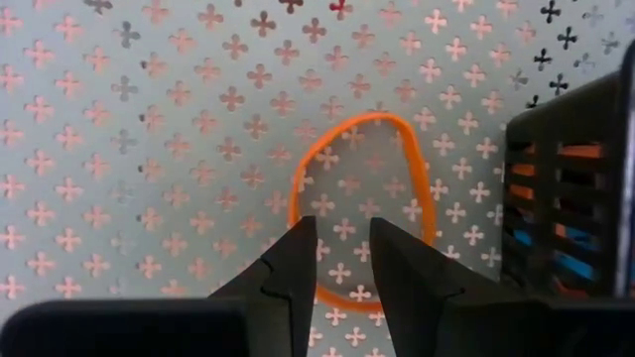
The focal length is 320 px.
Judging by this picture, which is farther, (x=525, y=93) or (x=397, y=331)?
(x=525, y=93)

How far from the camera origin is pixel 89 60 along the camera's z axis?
0.11 m

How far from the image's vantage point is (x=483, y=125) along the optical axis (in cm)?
11.5

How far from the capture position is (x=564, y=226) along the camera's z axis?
0.08 meters

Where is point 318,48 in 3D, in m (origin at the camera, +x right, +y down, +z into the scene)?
(0.001, -0.044, 0.111)

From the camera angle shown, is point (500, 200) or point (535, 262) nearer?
point (535, 262)

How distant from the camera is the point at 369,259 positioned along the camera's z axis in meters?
0.12

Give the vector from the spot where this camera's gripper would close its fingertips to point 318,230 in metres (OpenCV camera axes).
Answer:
(-0.010, 0.001, 0.008)

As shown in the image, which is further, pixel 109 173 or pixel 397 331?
pixel 109 173

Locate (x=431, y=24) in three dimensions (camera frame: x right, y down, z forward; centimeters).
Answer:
(4.0, -5.3, 11.1)

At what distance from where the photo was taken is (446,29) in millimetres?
112

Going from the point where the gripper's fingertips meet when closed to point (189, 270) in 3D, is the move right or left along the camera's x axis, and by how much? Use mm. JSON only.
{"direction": "left", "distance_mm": 56}

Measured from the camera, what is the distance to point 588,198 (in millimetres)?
73

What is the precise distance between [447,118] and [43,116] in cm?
13.9

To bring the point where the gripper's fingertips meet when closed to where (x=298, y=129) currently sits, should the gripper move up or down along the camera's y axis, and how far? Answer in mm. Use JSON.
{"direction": "up", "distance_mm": 35}

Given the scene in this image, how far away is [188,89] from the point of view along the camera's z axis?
0.360ft

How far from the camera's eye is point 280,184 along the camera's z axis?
0.375ft

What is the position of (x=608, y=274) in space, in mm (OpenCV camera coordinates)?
(62, 20, 67)

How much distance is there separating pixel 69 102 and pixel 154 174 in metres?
0.04

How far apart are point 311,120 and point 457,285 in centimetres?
7.1

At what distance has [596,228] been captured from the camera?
70 mm

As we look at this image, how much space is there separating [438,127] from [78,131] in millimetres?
124

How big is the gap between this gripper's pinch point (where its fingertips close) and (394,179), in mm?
26

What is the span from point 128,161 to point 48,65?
1.58 inches
